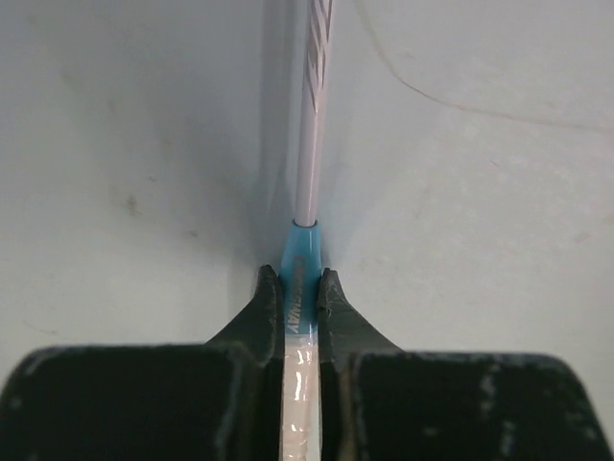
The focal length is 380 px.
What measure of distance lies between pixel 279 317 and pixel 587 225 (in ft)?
0.397

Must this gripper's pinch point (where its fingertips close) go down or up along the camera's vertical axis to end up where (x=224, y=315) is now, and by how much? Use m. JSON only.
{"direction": "down", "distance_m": 0.021}

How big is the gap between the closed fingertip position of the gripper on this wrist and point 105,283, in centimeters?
8.5

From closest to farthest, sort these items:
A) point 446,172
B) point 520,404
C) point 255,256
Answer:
1. point 520,404
2. point 446,172
3. point 255,256

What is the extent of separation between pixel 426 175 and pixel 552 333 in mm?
107

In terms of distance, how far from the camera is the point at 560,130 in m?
0.117

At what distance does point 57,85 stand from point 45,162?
0.094 feet

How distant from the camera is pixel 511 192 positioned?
0.424 feet

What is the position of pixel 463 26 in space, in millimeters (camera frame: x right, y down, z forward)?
(43, -56, 101)

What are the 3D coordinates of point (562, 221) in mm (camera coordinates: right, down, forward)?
(94, -3, 135)

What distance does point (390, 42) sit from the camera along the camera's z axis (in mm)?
104

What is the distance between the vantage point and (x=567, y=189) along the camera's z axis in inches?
5.04

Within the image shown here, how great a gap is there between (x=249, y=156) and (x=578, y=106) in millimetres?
104

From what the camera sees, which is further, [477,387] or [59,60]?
[59,60]

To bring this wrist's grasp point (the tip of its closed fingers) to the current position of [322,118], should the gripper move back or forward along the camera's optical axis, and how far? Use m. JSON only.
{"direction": "back", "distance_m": 0.034}

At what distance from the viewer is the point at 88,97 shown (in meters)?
0.114

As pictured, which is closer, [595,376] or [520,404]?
[520,404]

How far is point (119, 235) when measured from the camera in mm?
142

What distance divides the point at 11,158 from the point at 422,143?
0.456ft

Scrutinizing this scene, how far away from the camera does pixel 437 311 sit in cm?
16.2

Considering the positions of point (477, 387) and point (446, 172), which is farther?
point (446, 172)

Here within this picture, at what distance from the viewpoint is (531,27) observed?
0.101 meters

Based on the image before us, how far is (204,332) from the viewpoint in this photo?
173 millimetres

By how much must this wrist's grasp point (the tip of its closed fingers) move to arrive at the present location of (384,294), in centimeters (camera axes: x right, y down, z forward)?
(3.4, 0.9, 0.7)

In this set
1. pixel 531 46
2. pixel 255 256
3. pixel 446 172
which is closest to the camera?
pixel 531 46

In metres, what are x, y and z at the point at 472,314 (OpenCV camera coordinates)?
(0.072, 0.037, 0.163)

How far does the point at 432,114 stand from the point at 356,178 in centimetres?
3.1
